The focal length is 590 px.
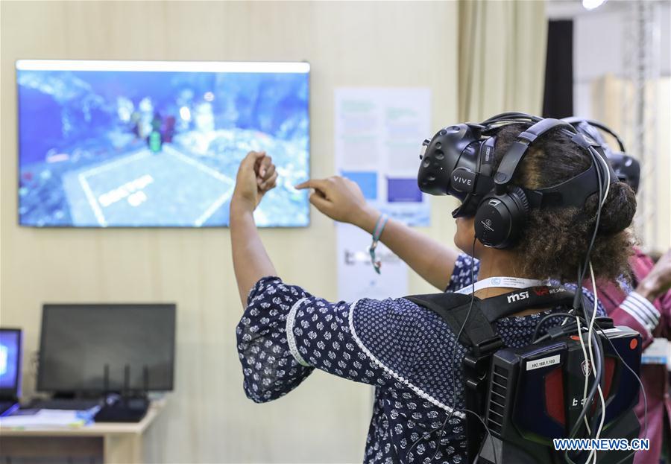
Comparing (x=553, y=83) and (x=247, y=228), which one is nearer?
(x=247, y=228)

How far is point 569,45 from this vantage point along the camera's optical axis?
436cm

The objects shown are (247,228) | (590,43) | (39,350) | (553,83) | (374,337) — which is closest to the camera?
(374,337)

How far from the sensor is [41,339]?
2469 millimetres

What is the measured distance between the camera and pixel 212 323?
2645mm

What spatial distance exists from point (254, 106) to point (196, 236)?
63 cm

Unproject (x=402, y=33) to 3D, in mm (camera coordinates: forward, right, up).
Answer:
(2625, 297, 887)

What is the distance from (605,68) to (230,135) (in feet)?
14.6

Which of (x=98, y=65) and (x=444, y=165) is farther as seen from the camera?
(x=98, y=65)

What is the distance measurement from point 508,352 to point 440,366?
0.12 m

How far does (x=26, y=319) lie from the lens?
2.64 meters

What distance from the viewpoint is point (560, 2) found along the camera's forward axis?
4.76m

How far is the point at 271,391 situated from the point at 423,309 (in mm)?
325

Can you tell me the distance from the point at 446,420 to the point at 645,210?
4909 millimetres

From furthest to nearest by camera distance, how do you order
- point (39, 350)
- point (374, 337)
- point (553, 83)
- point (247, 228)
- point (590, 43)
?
1. point (590, 43)
2. point (553, 83)
3. point (39, 350)
4. point (247, 228)
5. point (374, 337)

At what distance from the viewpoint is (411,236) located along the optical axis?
155cm

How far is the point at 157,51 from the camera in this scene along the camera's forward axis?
8.53ft

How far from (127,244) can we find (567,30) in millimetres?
3534

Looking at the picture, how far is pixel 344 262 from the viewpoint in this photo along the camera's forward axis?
2639mm

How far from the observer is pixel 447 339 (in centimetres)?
96

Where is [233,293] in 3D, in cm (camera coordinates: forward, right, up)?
(264, -46, -28)

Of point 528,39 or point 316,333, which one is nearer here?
point 316,333

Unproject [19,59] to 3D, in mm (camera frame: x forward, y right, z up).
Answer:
(2594, -1390, 761)
